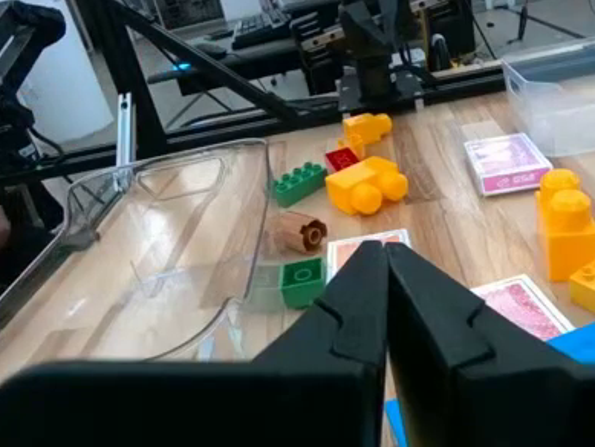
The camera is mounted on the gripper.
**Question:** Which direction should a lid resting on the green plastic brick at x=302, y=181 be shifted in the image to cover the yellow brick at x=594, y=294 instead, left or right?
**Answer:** Right

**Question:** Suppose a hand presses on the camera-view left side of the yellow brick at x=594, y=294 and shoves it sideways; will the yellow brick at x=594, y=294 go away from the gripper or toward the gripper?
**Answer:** Away from the gripper

